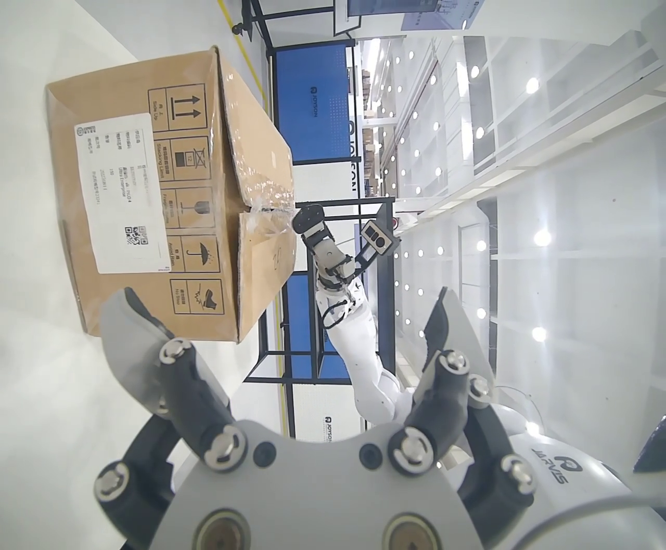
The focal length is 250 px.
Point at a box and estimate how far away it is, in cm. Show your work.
Position in the image: (156, 198)
Edge pixels: (160, 59), (193, 339)
Apparent span = sqrt((193 - 160)^2 + (339 - 59)^2) = 282 px
Real span ≈ 23.2 cm
Distance from the camera = focal length * real span / apparent span = 250 * 23.2 / 282 = 20.6 cm
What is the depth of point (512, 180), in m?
4.170
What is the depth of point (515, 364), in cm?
441.8
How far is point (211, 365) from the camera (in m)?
0.516
